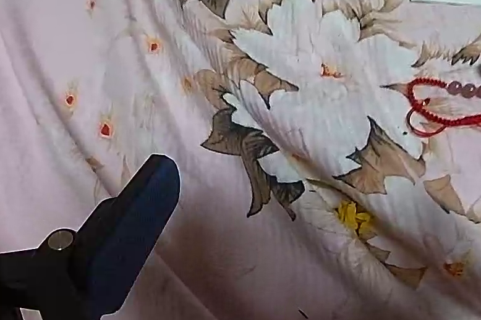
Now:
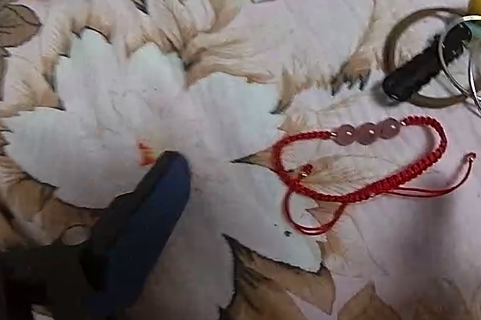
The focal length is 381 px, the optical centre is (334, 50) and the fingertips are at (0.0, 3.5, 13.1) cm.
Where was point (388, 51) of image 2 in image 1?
out of view
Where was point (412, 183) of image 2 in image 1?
out of view
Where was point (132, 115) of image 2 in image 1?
[320, 46]
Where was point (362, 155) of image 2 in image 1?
[462, 102]
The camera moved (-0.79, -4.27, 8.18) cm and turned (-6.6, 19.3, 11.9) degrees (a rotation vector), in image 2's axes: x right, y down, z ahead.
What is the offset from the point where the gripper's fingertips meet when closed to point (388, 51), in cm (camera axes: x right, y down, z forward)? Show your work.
Match in image 1: out of view, so can't triangulate
Depth ≈ 16.7 cm
Right of the camera = (x − centre x) × depth / focal length = (388 − 334) × 16.7 / 381 = 2.4 cm
Down from the camera = (y − centre y) × depth / focal length = (51 − 50) × 16.7 / 381 = 0.0 cm
From the fingertips = (right, down, depth) − fingertips = (2.4, 0.0, 16.7) − (0.0, 3.5, 13.1) = (2.4, -3.5, 3.6) cm
Between the fingers? no
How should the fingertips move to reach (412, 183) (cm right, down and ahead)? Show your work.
Match in image 1: out of view, so can't triangulate
Depth ≈ 13.2 cm
Right of the camera ≈ 2.8 cm
Down from the camera ≈ 4.9 cm
From the fingertips = (right, down, depth) − fingertips = (2.8, 4.9, 13.2) − (0.0, 3.5, 13.1) = (2.8, 1.4, 0.1) cm
Between the fingers? maybe
